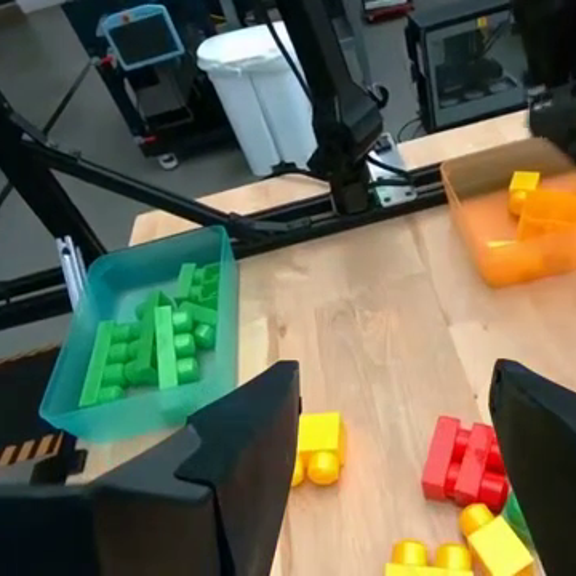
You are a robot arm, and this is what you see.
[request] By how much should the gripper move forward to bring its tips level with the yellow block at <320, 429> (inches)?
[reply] 11.6 inches
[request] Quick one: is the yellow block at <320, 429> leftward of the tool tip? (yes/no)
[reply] yes
